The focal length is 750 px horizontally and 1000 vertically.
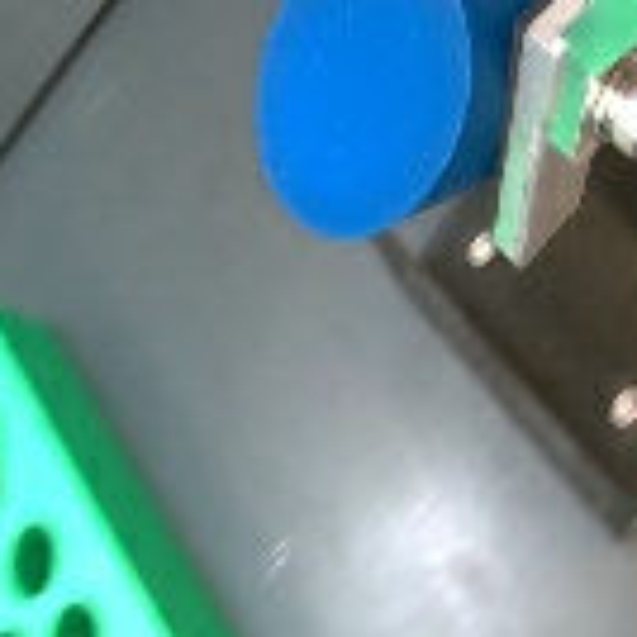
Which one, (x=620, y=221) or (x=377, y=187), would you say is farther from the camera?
(x=620, y=221)

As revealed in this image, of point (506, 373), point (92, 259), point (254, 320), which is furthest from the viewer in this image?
point (92, 259)

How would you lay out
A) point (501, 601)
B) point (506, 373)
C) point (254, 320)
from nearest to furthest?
point (506, 373) < point (501, 601) < point (254, 320)

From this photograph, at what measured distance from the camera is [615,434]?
0.922 ft

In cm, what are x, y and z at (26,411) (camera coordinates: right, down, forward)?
(-12.1, 2.9, 32.4)

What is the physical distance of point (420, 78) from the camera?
0.386 ft

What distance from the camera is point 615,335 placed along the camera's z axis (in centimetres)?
28.8

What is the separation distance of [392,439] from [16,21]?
258 millimetres

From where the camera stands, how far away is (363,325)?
13.10 inches

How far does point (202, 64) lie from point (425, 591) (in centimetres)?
22.6

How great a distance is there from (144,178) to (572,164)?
0.977ft

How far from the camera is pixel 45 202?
1.330ft

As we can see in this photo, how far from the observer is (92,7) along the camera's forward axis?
406 millimetres

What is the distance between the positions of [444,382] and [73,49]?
9.89 inches

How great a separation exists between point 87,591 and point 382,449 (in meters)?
0.123

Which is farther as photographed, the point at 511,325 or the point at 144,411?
the point at 144,411

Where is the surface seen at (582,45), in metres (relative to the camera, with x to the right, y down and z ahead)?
(0.038, -0.030, 0.103)

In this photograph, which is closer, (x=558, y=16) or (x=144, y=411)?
(x=558, y=16)

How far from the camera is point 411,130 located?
0.387 feet

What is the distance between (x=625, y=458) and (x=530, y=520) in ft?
0.137

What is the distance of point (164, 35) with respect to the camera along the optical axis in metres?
0.400

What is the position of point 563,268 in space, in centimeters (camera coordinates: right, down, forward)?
(10.1, -1.6, 30.0)

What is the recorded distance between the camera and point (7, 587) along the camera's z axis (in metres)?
0.311
